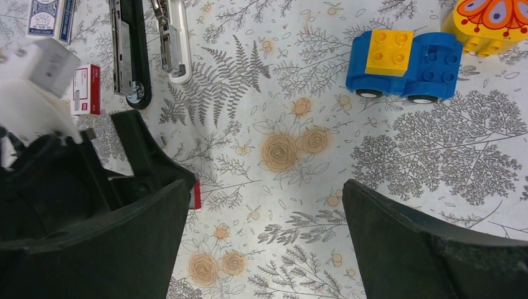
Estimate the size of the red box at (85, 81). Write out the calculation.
True size ≈ 6.7 cm
Edges: (85, 65), (85, 113)
Apparent size = 113 - 65 = 48 px
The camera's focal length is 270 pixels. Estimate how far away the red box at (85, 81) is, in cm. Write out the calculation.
Depth = focal length * true size / apparent size = 270 * 6.7 / 48 = 37.7 cm
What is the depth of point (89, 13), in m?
0.383
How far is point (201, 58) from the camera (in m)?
0.331
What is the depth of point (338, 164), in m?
0.285
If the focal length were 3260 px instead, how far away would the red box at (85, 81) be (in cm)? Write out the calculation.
Depth = focal length * true size / apparent size = 3260 * 6.7 / 48 = 455.0 cm
